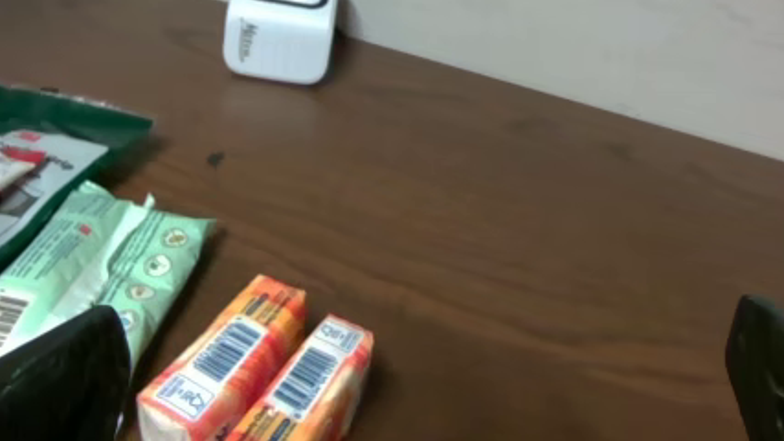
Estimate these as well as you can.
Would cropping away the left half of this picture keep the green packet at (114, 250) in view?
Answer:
No
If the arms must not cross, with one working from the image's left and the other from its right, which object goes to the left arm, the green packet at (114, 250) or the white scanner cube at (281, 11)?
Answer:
The green packet
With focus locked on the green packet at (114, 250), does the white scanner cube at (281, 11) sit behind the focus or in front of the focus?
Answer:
Behind the focus
